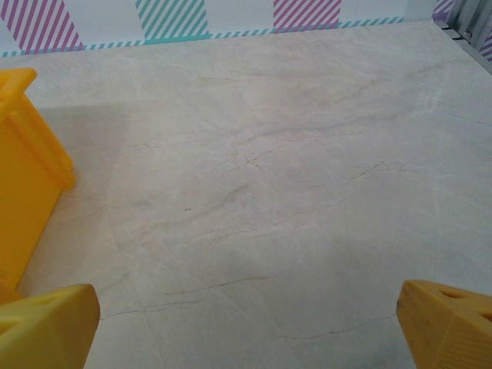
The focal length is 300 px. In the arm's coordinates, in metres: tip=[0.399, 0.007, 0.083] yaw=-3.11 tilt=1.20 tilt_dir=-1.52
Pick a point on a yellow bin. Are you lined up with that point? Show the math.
Yellow bin: at (36, 165)
Going straight down, the gripper lands at: (254, 357)
Offset right in the image ≈ -0.137 m
Offset up in the image ≈ 0.102 m
Image right, in the arm's axes = (cos(yaw), sin(yaw)) = (cos(-3.11), sin(-3.11)) = (-1.000, -0.032)
Image up, in the arm's axes = (-sin(yaw), cos(yaw)) = (0.032, -1.000)
Move = offset right × image right + offset up × image up = -0.137 × (-1.000, -0.032) + 0.102 × (0.032, -1.000) = (0.140, -0.098) m
New position = tip + move = (0.399, 0.007) + (0.140, -0.098) = (0.539, -0.091) m
Distance to move = √(0.140² + (-0.098)²) = 0.171 m
Lined up (within 0.02 m)? 0.171 ≥ 0.02, so no
